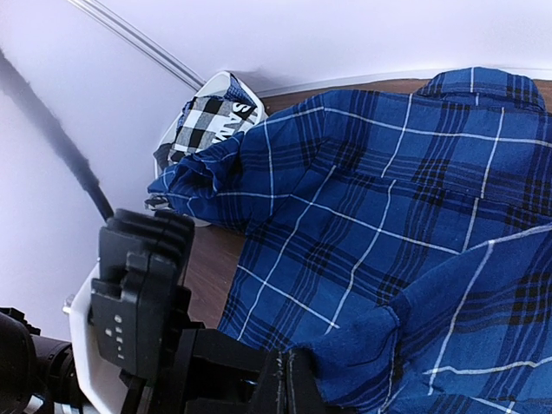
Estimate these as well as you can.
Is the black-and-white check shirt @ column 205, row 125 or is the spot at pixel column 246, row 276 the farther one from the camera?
the black-and-white check shirt @ column 205, row 125

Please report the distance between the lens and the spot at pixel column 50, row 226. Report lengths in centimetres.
53.9 cm

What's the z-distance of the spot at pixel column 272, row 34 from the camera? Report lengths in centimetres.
45.9 cm

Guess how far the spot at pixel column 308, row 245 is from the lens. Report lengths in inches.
14.4 in

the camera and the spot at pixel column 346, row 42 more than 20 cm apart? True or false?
true

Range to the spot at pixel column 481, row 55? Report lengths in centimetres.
29.6 cm

